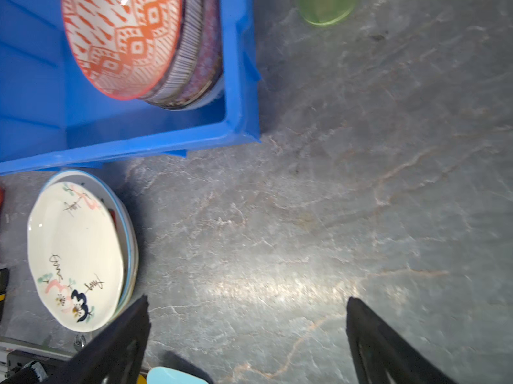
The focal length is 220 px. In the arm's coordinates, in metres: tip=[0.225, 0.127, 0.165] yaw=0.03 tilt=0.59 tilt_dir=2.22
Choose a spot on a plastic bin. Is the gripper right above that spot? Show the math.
Plastic bin: at (50, 123)
Where the gripper would land: (296, 236)
Offset right in the image ≈ -0.383 m
Offset up in the image ≈ 0.149 m
Image right, in the arm's axes = (cos(yaw), sin(yaw)) = (cos(0.03), sin(0.03)) = (1.000, 0.030)
Image up, in the arm's axes = (-sin(yaw), cos(yaw)) = (-0.030, 1.000)
Move = offset right · image right + offset up · image up = -0.383 · (1.000, 0.030) + 0.149 · (-0.030, 1.000) = (-0.387, 0.138) m
Target = tip + move = (0.225, 0.127) + (-0.387, 0.138) = (-0.162, 0.265) m
Distance to move = √((-0.387)² + 0.138²) = 0.411 m
Lined up (within 0.02 m)? 0.411 ≥ 0.02, so no
